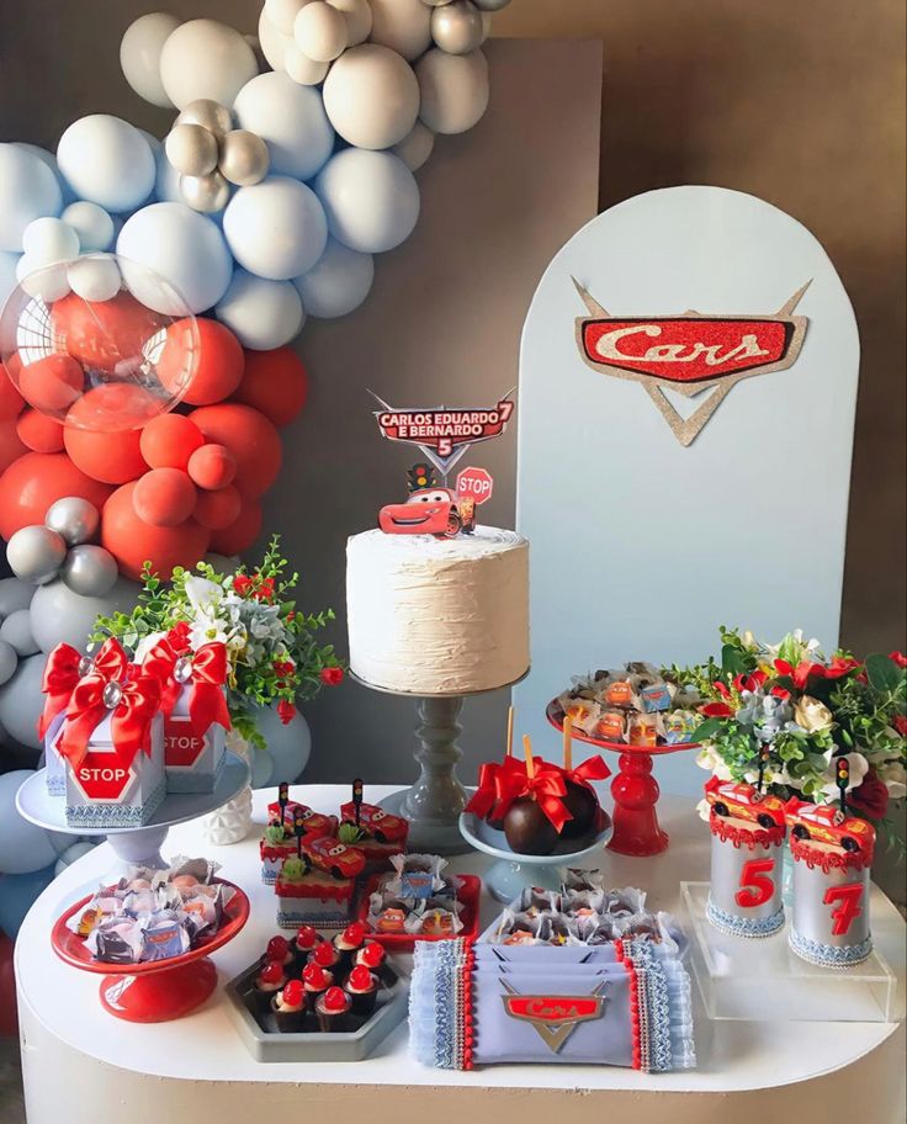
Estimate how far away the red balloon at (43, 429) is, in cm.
222.1
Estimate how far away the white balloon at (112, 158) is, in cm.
213.7
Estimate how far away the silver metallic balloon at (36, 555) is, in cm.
212.3
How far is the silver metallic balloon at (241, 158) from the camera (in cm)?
211.9
